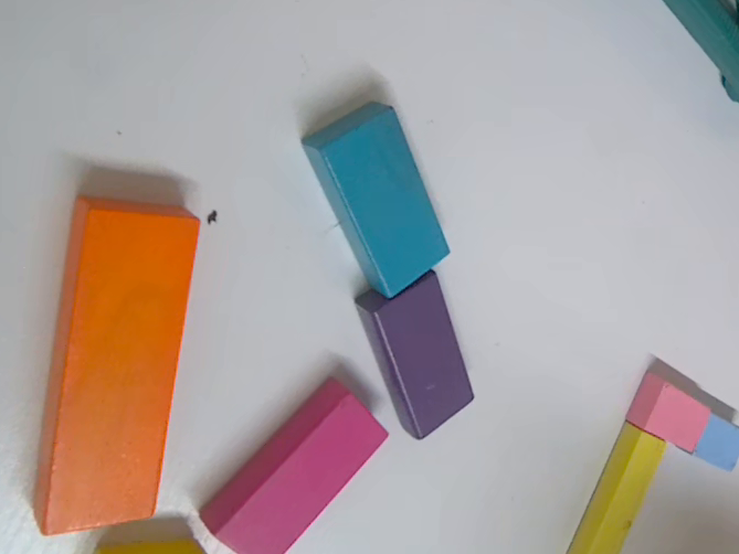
[INFO] depth of the spot at pixel (199,62): 24.6 cm
[INFO] depth of the spot at pixel (589,85): 32.0 cm
[INFO] depth of the spot at pixel (78,57): 23.3 cm
